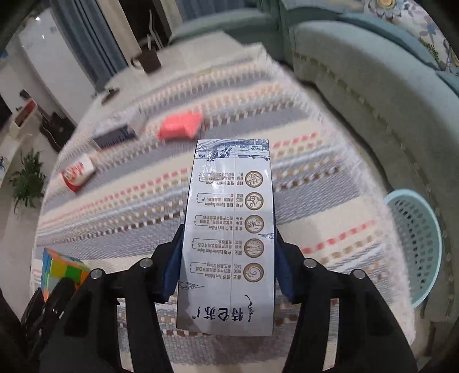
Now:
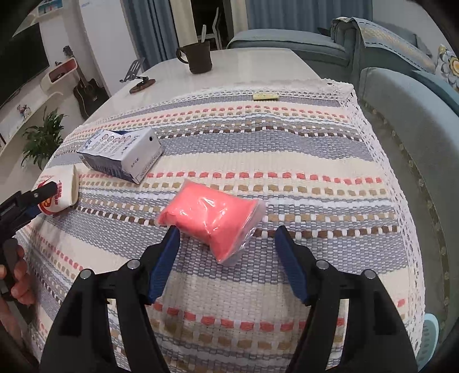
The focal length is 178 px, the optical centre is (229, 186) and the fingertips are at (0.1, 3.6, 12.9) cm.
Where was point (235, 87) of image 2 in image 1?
[182, 72]
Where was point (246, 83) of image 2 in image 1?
[189, 67]
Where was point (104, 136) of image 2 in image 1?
[105, 124]
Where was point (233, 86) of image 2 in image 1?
[180, 72]
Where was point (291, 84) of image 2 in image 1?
[218, 58]
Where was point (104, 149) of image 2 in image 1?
[111, 127]
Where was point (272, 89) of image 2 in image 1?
[207, 65]
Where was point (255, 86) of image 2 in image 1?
[196, 67]
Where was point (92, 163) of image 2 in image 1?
[102, 142]
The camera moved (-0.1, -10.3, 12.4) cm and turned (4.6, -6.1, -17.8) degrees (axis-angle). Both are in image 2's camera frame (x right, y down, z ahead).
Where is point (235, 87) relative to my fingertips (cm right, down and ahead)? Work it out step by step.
Same point in image 1: (182, 72)
Lens distortion: too large to triangulate
Depth by eye ≈ 27.7 cm
Right of the camera ≈ 1.2 cm
Down from the camera ≈ -17.4 cm
Offset = (right, down, depth) - fingertips = (1.2, -17.4, 27.7) - (0.1, 3.6, 12.9) = (1.1, -21.0, 14.8) cm
Between the fingers? no
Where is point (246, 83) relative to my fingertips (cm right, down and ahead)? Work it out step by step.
Same point in image 1: (189, 67)
Lens distortion: too large to triangulate
Depth by eye ≈ 28.0 cm
Right of the camera ≈ 3.1 cm
Down from the camera ≈ -18.6 cm
Offset = (right, down, depth) - fingertips = (3.1, -18.6, 28.0) - (0.1, 3.6, 12.9) = (3.0, -22.2, 15.1) cm
Between the fingers? no
